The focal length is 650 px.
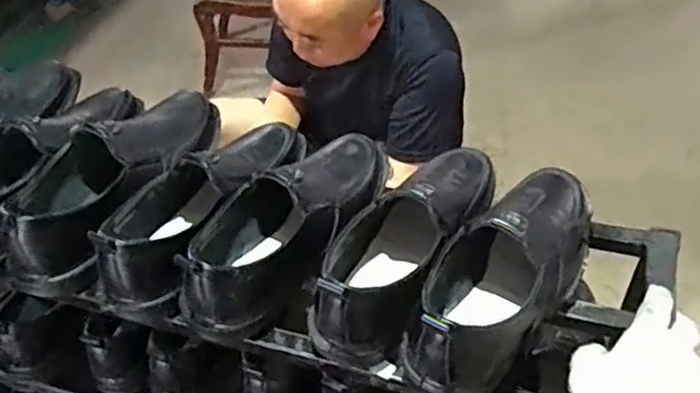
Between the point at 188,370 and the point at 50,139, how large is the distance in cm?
30.0

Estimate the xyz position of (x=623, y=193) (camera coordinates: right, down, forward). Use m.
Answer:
(0.879, -0.010, 2.101)

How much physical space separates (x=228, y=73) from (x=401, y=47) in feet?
4.393

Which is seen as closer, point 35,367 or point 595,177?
point 35,367

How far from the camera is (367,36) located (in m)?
1.184

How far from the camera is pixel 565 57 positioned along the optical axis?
2555mm

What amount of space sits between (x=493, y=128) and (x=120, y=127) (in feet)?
5.794

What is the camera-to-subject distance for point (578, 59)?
253.9cm

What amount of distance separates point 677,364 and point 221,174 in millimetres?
431

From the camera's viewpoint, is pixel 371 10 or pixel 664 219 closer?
pixel 371 10

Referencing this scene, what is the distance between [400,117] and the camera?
1.283 m

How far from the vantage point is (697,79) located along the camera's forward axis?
235.7 centimetres

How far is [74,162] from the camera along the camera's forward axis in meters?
0.678

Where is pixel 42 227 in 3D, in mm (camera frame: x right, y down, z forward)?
(-287, 29, 610)

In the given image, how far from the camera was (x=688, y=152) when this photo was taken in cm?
207.5

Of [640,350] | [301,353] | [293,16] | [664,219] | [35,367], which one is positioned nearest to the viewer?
[640,350]

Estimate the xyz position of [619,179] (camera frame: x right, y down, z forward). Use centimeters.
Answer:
(87.4, -5.6, 211.7)

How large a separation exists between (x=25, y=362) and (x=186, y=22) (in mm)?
2042

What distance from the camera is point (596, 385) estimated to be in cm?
51.0

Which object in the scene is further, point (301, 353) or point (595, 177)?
point (595, 177)

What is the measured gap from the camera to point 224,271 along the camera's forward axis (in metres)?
0.550

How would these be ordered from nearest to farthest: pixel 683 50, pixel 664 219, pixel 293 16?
pixel 293 16
pixel 664 219
pixel 683 50

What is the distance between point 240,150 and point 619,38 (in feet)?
7.716
